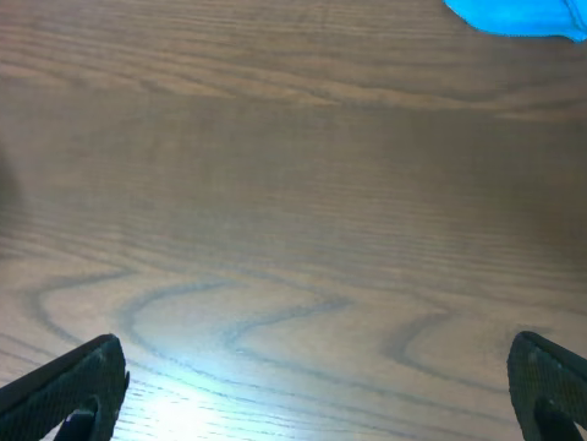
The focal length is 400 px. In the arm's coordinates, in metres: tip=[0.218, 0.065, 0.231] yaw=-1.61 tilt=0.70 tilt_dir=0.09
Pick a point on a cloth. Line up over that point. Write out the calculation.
Cloth: pixel (574, 18)
Going straight down, the gripper lands at: (343, 337)
Offset right in the picture: about 0.208 m
Offset up in the picture: about 0.272 m
Picture right, in the arm's axes = (cos(yaw), sin(yaw)) = (cos(-1.61), sin(-1.61)) = (-0.039, -0.999)
Picture up, in the arm's axes = (-sin(yaw), cos(yaw)) = (0.999, -0.039)
Move = offset right * picture right + offset up * picture up = 0.208 * (-0.039, -0.999) + 0.272 * (0.999, -0.039) = (0.264, -0.218) m
Target = tip + move = (0.218, 0.065) + (0.264, -0.218) = (0.482, -0.153) m
Distance to move = sqrt(0.264^2 + (-0.218)^2) = 0.342 m
Lined up before moving (within 0.02 m)? 0.342 >= 0.02, so no
